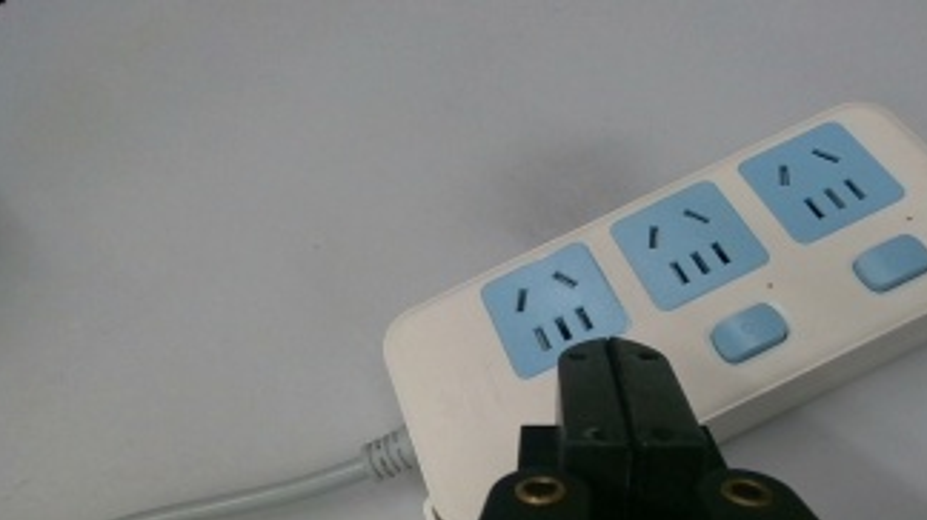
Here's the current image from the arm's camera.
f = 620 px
1. Swinging the camera to the left, is the power strip lost from view later or earlier than the middle of the current shot?
earlier
2. From the middle of the image, which direction, left or right, should a sideways sweep go so that it reaches the border having never met the blue button at 751,332?
left
3. Turning the image 90 degrees clockwise, in which half would the power strip land, bottom or top?
bottom
4. Would you be wrong to say the blue button at 751,332 is in neither the centre nor the right of the picture?
yes
